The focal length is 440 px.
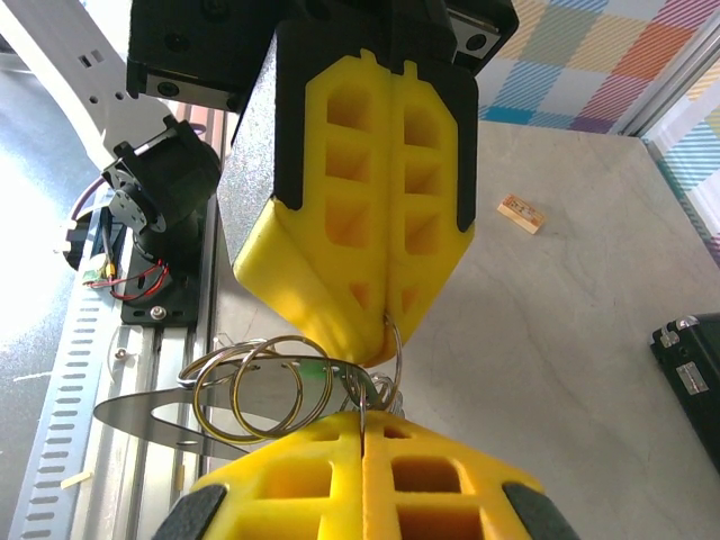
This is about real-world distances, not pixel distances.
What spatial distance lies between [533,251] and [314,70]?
0.553 meters

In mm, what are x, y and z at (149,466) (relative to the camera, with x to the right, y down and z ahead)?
(-172, 163, 367)

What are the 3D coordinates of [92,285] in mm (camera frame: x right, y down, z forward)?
(-258, 13, 433)

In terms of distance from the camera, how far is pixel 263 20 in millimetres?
105

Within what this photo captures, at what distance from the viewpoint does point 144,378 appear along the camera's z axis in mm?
402

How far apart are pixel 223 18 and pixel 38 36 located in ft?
0.954

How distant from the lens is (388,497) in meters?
0.061

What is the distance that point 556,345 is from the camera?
0.514 metres

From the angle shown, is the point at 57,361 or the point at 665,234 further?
the point at 665,234

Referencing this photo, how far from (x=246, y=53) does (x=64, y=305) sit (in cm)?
41.0

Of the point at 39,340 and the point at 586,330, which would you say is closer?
the point at 39,340

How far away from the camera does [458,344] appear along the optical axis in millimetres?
488

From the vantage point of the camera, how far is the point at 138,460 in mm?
368

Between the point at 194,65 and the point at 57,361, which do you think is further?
the point at 57,361

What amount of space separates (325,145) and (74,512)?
393 mm

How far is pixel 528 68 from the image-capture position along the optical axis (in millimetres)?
706

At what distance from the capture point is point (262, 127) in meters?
0.091

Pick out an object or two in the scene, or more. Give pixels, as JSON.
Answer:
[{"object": "keyring", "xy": [261, 380]}]
